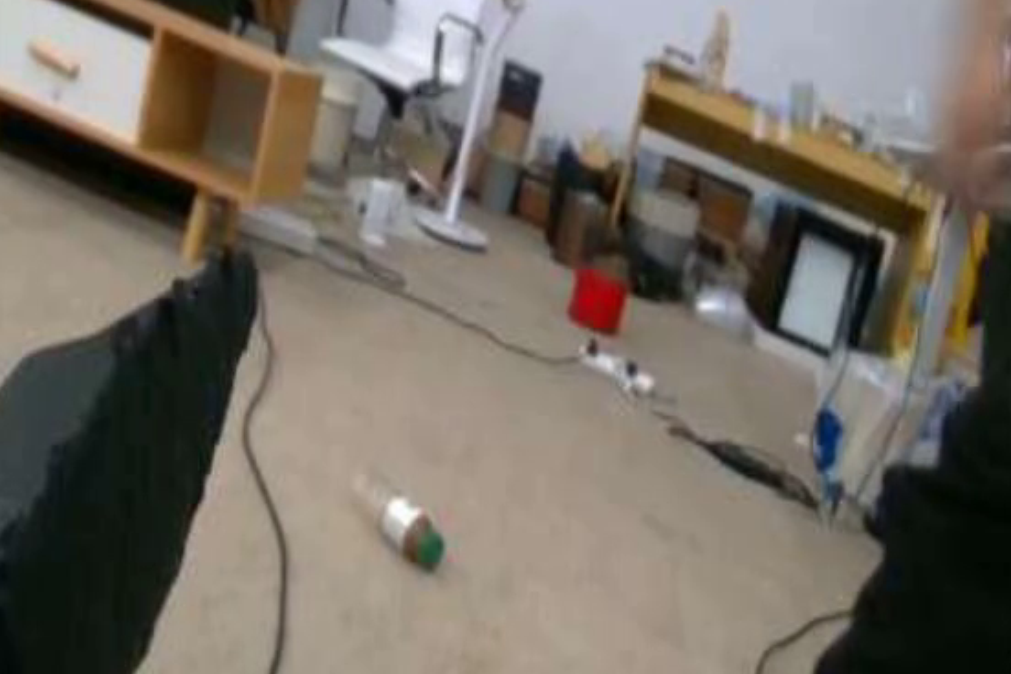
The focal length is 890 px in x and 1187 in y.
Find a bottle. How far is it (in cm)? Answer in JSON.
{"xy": [413, 533], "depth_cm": 119.6}
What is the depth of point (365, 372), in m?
1.787
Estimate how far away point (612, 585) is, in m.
1.384
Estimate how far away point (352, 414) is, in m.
1.580
